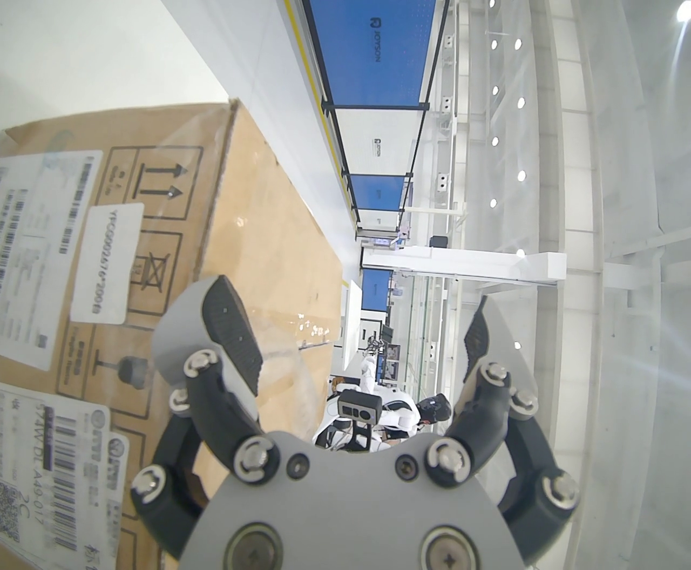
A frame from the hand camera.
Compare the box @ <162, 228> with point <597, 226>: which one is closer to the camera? the box @ <162, 228>
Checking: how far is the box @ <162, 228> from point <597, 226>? about 5.812 m
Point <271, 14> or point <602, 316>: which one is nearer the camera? point <271, 14>
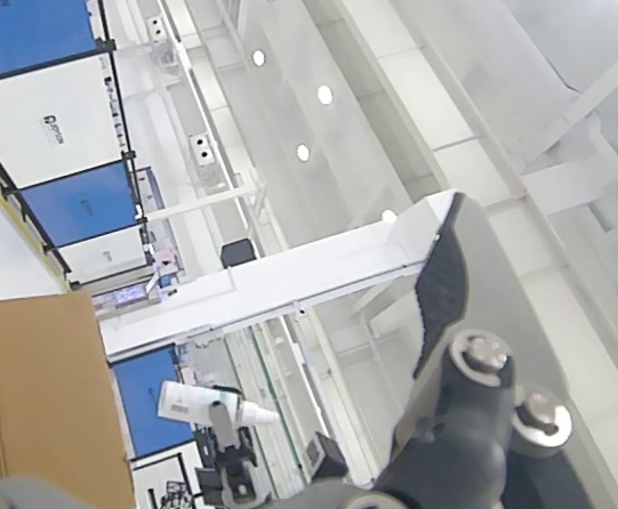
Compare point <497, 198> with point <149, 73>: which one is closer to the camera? point <497, 198>
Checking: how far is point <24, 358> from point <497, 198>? about 5.402 m
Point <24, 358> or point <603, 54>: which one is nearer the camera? point <24, 358>
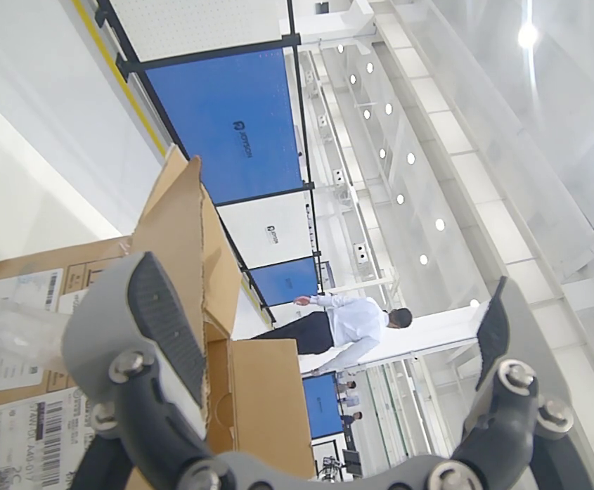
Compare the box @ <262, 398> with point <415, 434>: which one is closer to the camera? the box @ <262, 398>
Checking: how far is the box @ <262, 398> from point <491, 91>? about 6.189 m
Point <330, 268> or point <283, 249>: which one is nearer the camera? point <283, 249>
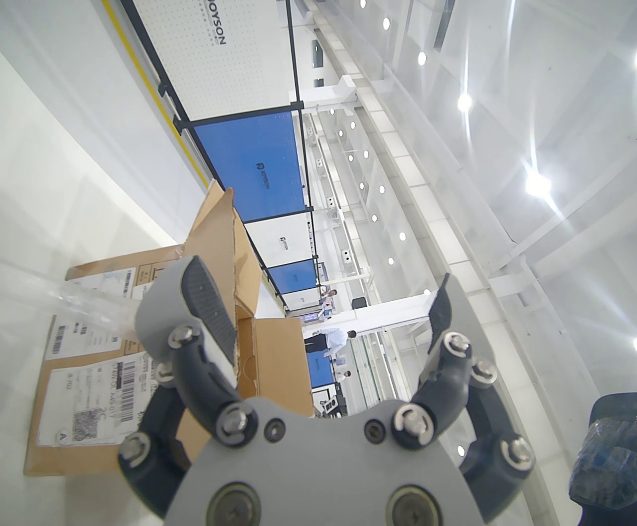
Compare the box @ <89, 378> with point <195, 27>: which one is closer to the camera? the box @ <89, 378>
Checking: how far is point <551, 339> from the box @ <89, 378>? about 5.674 m
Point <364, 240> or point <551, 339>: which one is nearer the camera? point <551, 339>
